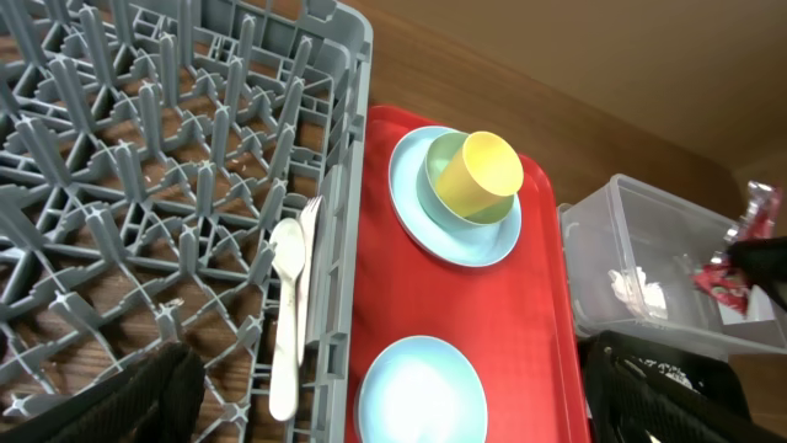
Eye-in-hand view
Left or right: which way does the fork at (308, 219) travel to reach the cup at (480, 180) in this shot? Return JSON.
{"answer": "right"}
With the gripper not moving, is it right or left that the light-blue bowl at (422, 400) must go in the image to align with it? Return JSON.
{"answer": "left"}
To drag the fork at (308, 219) across to the light-blue bowl at (422, 400), does it go up or down in the image? Return JSON.
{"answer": "down"}
